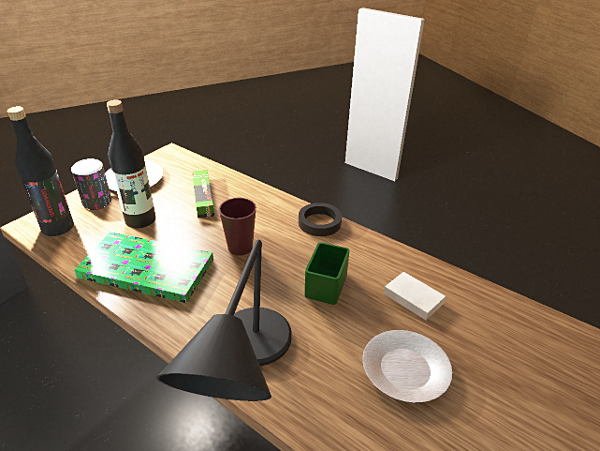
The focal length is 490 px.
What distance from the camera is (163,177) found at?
135.0 centimetres

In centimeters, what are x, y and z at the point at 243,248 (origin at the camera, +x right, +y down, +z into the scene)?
(-12.5, 5.2, 108.2)

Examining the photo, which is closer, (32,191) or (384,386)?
(384,386)

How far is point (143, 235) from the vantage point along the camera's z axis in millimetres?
1143

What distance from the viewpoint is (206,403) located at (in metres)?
1.704

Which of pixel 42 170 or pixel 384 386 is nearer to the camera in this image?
pixel 384 386

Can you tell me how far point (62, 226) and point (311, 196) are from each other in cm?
175.0

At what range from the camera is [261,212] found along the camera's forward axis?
1.227 meters

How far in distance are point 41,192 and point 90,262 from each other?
197 mm

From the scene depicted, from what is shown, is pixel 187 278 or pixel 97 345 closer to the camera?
pixel 187 278

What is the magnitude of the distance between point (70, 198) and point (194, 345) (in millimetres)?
855

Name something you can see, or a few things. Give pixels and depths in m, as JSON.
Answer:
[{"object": "bin", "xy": [327, 265], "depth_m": 1.054}, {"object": "can", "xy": [92, 184], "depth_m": 1.175}, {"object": "box", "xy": [146, 266], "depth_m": 1.023}]

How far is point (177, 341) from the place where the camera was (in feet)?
2.938

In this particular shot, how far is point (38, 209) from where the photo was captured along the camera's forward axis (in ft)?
3.569

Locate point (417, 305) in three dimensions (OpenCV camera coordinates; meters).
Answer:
(0.227, 0.154, 0.956)

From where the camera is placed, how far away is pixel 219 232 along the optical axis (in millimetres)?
1160

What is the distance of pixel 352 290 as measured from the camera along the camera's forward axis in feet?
3.330

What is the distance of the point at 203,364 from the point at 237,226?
0.506 m
